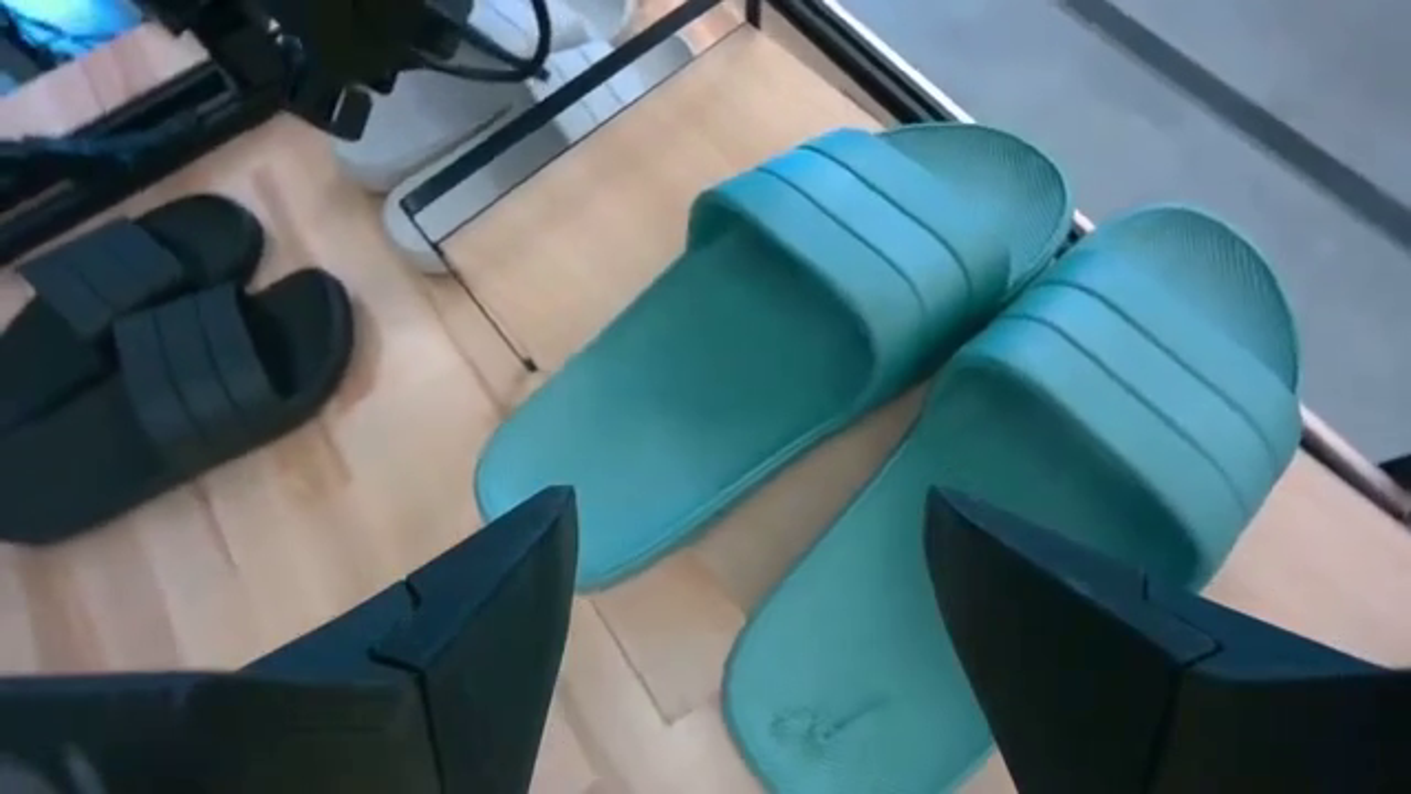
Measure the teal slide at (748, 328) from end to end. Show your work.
True size ≈ 25.2 cm
Edge pixels: (483, 509), (1023, 143)
Size in pixels = sqrt((1023 - 483)^2 + (509 - 143)^2) = 652 px
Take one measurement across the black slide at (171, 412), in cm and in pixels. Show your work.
True size ≈ 10.5 cm
Edge pixels: (125, 318), (200, 470)
Size in pixels = sqrt((200 - 125)^2 + (470 - 318)^2) = 169 px
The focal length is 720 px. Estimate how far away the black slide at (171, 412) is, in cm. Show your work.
Distance = focal length * true size / size in pixels = 720 * 10.5 / 169 = 44.7 cm
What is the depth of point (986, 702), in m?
0.09
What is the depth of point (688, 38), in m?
0.35
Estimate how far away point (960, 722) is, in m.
0.22
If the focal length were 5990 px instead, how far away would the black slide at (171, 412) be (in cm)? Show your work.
Distance = focal length * true size / size in pixels = 5990 * 10.5 / 169 = 372.2 cm
